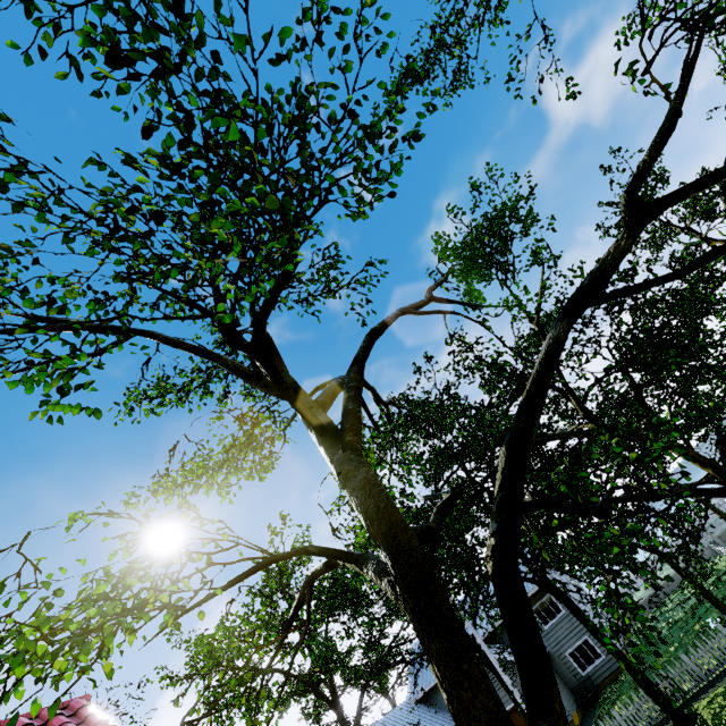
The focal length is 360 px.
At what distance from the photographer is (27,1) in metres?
2.10

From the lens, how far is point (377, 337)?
19.9 ft

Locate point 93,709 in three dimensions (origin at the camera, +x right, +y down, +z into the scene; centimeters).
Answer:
(-564, 726, 761)

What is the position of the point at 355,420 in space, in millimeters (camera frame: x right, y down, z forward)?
(-87, 677, 4293)

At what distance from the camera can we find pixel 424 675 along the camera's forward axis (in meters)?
30.0

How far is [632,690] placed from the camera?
1977 cm

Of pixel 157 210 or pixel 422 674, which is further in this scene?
pixel 422 674

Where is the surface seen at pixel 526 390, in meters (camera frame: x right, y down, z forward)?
(1.41, 0.24, 3.13)

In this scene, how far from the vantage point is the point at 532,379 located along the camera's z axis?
123 inches

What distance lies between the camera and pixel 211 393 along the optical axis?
7.86 metres

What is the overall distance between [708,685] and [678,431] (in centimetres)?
1822

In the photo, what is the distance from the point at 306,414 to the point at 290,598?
6.74 meters

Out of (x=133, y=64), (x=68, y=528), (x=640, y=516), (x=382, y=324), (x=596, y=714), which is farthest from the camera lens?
(x=596, y=714)

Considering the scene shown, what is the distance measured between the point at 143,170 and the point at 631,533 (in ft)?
21.9

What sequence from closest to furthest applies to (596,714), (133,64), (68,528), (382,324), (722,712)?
1. (133,64)
2. (68,528)
3. (382,324)
4. (722,712)
5. (596,714)

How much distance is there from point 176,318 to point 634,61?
560 cm

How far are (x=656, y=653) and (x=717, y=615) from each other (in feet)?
80.4

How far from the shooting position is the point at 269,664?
22.2 ft

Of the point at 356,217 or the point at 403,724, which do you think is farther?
the point at 403,724

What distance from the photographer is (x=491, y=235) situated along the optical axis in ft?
29.1

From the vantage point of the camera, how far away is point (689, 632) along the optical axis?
2070 centimetres

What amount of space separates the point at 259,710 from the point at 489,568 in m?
7.52

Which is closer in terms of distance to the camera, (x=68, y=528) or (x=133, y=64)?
(x=133, y=64)
